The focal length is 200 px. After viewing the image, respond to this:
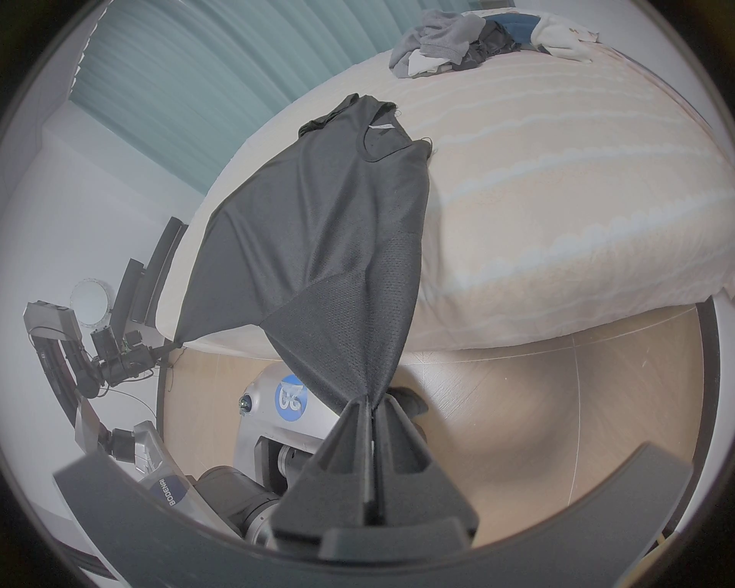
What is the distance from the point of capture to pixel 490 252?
12.7 cm

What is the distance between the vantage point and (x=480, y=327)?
0.19 meters

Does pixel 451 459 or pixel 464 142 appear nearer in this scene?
pixel 464 142

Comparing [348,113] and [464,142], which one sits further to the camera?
[348,113]

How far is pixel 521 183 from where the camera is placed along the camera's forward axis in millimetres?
121

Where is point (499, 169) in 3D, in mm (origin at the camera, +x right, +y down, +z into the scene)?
(114, -107, 134)

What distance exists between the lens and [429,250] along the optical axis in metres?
0.15

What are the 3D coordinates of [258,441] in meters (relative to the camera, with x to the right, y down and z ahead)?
(-0.261, 0.356, 0.375)

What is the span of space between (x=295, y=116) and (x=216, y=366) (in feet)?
4.54

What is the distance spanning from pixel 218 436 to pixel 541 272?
146.2 centimetres

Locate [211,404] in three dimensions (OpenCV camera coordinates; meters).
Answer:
(-0.952, 0.680, 0.924)

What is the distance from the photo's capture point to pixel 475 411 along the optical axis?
1.311 ft

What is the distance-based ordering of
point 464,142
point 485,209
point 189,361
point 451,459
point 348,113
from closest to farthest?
1. point 485,209
2. point 464,142
3. point 348,113
4. point 451,459
5. point 189,361

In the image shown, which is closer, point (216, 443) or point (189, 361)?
point (216, 443)

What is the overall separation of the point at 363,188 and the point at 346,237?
64 mm

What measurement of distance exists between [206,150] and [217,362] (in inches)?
82.72

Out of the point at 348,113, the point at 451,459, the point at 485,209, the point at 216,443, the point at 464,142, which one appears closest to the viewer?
the point at 485,209

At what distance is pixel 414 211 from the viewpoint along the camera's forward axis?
15.2 centimetres

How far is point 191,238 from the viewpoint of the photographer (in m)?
0.65

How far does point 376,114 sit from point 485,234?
0.966 ft

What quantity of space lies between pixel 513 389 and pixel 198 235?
3.592 ft

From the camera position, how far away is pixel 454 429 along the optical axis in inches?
15.97

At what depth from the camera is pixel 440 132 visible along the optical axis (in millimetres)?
187
